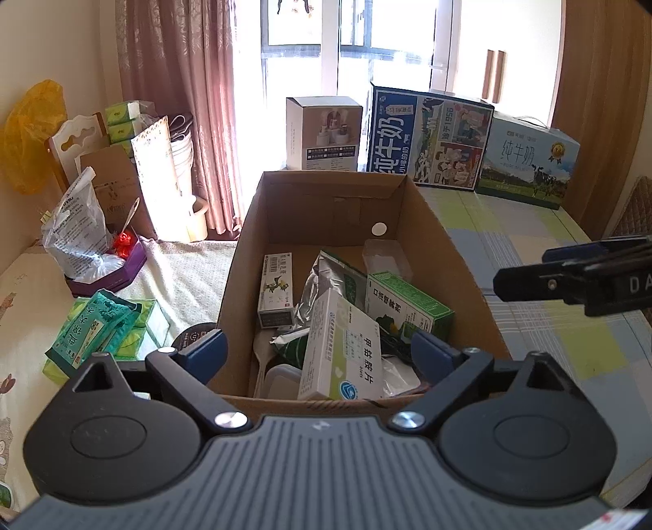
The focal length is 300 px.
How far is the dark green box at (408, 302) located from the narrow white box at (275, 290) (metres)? 0.151m
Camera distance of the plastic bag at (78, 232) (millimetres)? 741mm
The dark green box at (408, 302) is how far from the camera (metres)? 0.295m
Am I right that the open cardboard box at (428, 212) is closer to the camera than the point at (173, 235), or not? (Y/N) Y
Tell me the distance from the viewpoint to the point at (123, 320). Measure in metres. 0.533m
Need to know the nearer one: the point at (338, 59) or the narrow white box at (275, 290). the narrow white box at (275, 290)
